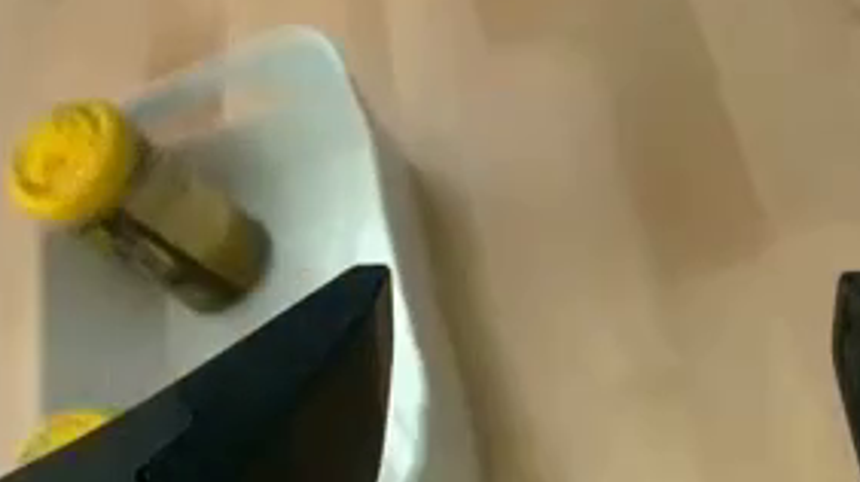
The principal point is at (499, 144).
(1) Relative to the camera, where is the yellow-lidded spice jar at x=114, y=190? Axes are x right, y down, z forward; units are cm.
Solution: -13.9, 1.7, 35.5
